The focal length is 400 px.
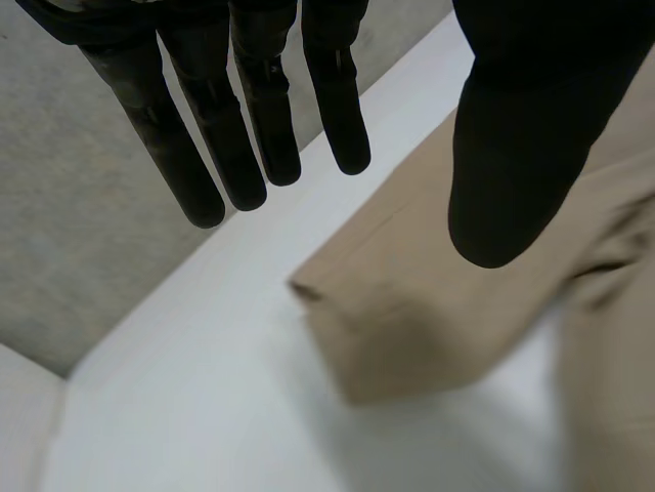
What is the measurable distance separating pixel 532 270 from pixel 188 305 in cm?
42.9

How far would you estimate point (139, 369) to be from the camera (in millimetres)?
486

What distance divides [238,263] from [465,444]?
15.09 inches

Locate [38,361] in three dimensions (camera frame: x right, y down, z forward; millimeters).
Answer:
(-452, 174, 620)

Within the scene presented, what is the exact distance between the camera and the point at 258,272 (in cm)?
47.7

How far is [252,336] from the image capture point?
390 mm

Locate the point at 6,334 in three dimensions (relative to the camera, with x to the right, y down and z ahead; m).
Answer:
(-0.479, 0.127, 0.593)

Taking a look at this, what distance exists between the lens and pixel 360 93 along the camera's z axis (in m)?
0.756

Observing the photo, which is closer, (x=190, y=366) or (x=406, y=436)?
(x=406, y=436)

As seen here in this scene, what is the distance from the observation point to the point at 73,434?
1.548 feet

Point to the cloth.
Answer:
(408, 309)

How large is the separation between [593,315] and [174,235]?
606 millimetres

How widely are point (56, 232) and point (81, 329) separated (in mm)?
161

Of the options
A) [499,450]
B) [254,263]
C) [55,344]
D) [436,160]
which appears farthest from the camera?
[55,344]

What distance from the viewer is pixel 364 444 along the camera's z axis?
0.772 feet

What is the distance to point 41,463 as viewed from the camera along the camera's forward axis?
460 millimetres

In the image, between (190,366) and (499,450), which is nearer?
(499,450)

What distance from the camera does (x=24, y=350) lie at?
60.7 cm
